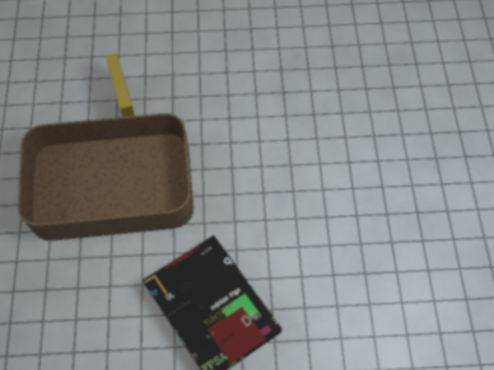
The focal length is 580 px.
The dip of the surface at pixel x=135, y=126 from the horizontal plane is 90 deg.
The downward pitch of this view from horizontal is 63 deg.
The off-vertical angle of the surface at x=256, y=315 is 90 deg.
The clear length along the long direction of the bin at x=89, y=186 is 196mm.
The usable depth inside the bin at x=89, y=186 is 45mm.
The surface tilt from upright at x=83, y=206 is 90 deg.
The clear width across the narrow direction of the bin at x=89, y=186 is 132mm.
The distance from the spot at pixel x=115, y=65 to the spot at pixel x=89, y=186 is 158mm.
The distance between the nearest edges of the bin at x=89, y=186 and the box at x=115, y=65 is 5mm.
